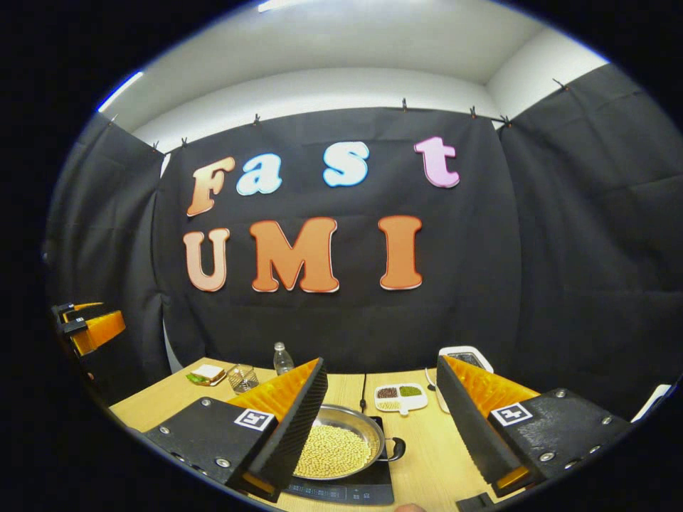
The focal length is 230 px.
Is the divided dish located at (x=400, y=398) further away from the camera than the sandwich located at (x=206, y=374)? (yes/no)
No.
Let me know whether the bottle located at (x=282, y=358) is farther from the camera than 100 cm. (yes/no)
No.
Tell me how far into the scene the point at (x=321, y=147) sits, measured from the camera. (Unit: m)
0.917 m.
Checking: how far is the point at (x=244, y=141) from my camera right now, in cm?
93.5 cm.
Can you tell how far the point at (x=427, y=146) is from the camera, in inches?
33.7 in.
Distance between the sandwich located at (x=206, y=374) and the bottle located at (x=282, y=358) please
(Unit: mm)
378 mm.
